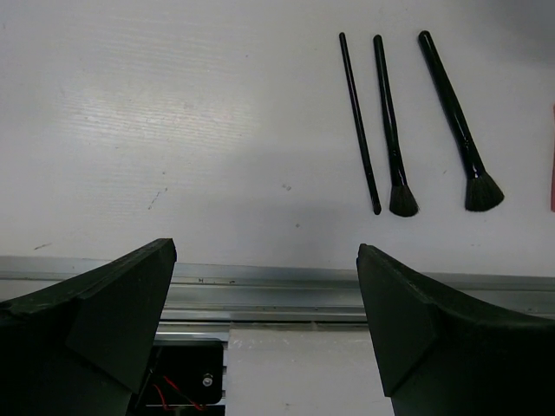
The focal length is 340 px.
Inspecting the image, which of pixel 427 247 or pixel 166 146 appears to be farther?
pixel 427 247

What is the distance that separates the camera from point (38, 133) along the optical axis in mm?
304

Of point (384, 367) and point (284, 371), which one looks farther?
point (284, 371)

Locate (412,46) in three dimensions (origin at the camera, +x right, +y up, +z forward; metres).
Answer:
(0.128, 0.157, 0.321)

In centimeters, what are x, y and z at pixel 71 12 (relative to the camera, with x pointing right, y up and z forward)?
(-17.7, 17.1, 28.9)

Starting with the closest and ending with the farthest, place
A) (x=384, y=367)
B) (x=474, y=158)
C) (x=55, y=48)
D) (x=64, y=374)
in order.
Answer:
(x=64, y=374) → (x=384, y=367) → (x=55, y=48) → (x=474, y=158)

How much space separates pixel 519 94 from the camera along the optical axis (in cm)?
33.9

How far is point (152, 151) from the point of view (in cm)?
31.6

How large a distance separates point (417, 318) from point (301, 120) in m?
0.26

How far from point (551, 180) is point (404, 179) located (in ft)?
0.55

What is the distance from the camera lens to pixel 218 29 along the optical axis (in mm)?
303

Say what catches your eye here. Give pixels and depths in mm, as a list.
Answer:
- small brush [390,130]: 327 mm
- metal rail [277,290]: 367 mm
- thin stick [359,126]: 327 mm
- flared brush [450,113]: 331 mm

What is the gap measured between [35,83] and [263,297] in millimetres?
294

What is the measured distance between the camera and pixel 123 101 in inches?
12.05

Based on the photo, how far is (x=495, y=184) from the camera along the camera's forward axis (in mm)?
346

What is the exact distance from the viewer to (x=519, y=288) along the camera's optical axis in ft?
1.27

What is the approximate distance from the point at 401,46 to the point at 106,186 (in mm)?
309

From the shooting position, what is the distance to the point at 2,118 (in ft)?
0.98
